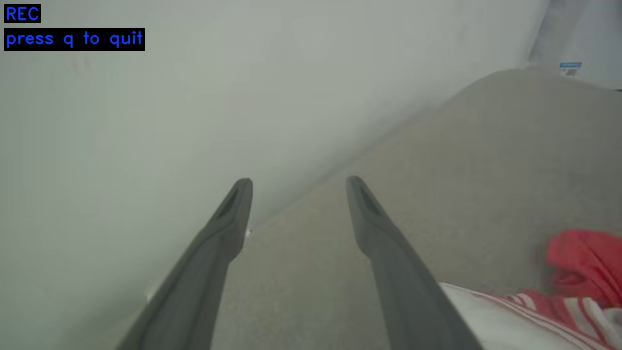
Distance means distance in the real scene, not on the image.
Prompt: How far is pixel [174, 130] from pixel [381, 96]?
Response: approx. 42.7 cm

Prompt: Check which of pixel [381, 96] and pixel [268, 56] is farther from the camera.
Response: pixel [381, 96]

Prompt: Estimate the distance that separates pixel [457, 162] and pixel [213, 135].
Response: approx. 39.5 cm

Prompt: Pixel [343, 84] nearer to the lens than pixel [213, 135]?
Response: no

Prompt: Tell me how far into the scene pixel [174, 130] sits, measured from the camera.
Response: approx. 37.4 cm

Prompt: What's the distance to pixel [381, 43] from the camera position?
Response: approx. 46.5 cm

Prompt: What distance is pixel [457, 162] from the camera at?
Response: approx. 35.5 cm

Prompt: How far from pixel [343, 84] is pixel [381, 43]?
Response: approx. 11.0 cm

